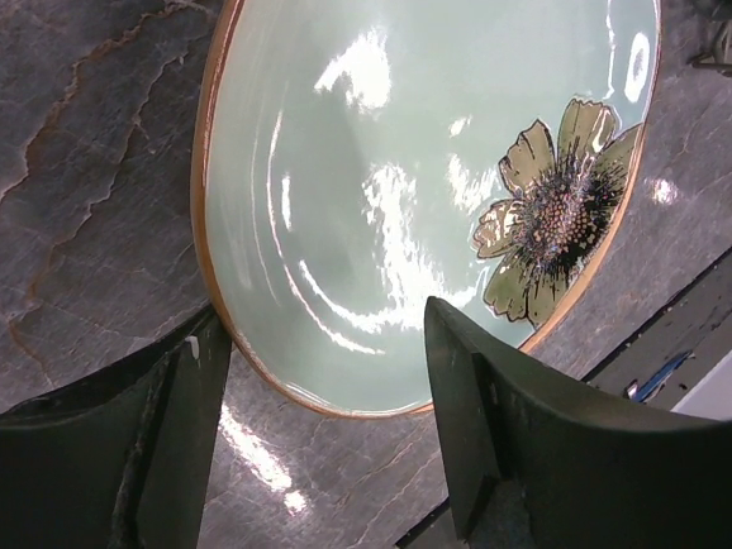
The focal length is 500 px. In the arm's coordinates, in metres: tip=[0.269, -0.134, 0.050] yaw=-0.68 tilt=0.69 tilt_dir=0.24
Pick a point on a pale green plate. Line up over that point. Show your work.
Pale green plate: at (379, 172)
Going straight down, the gripper lands at: (307, 289)
Error right in the image ≈ 0.034 m
Error up in the image ≈ 0.033 m
Image right, in the arm's axes = (cos(yaw), sin(yaw)) = (cos(-0.68), sin(-0.68)) = (0.778, -0.629)
Image up, in the arm's axes = (-sin(yaw), cos(yaw)) = (0.629, 0.778)
Move = error right × image right + error up × image up = 0.034 × (0.778, -0.629) + 0.033 × (0.629, 0.778) = (0.047, 0.004) m
New position = tip + move = (0.269, -0.134) + (0.047, 0.004) = (0.316, -0.130) m
Length of the move = √(0.047² + 0.004²) = 0.047 m
Already lined up (within 0.02 m)? 0.047 ≥ 0.02, so no
